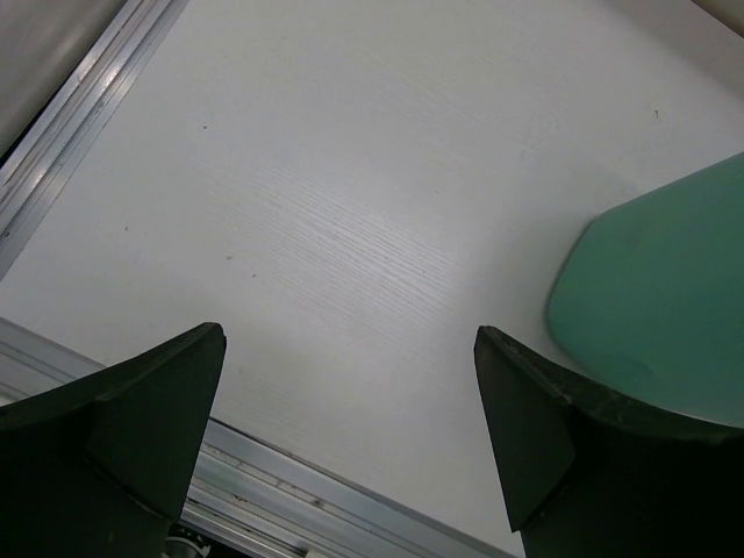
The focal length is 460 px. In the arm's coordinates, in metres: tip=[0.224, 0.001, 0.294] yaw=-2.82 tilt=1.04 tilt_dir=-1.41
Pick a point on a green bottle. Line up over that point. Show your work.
Green bottle: pixel (646, 305)
Going straight down, the gripper lands at: (282, 340)
Offset right in the picture ≈ 0.264 m
Offset up in the picture ≈ 0.026 m
Picture right, in the arm's axes = (cos(yaw), sin(yaw)) = (cos(-2.82), sin(-2.82)) = (-0.949, -0.316)
Picture up, in the arm's axes = (-sin(yaw), cos(yaw)) = (0.316, -0.949)
Move = offset right * picture right + offset up * picture up = 0.264 * (-0.949, -0.316) + 0.026 * (0.316, -0.949) = (-0.242, -0.108) m
Target = tip + move = (0.224, 0.001) + (-0.242, -0.108) = (-0.018, -0.107) m
Length of the move = sqrt((-0.242)^2 + (-0.108)^2) = 0.265 m
Lined up to begin with (within 0.02 m)? 0.265 >= 0.02, so no
